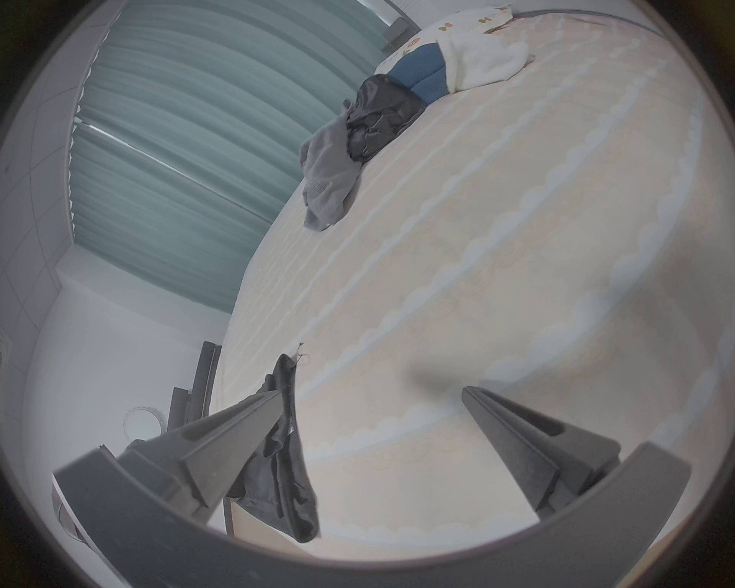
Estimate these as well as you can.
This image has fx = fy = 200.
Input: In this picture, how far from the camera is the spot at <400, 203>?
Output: 212mm
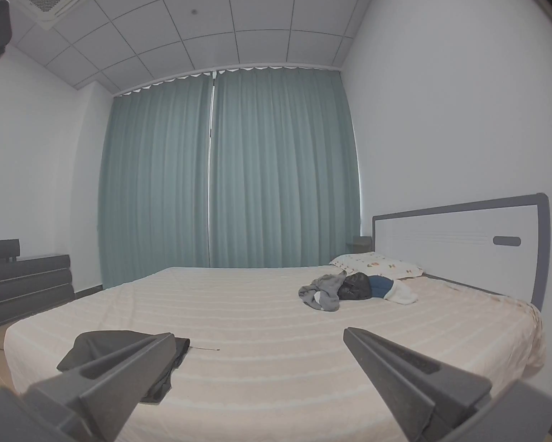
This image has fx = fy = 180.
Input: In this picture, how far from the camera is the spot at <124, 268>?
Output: 1813mm
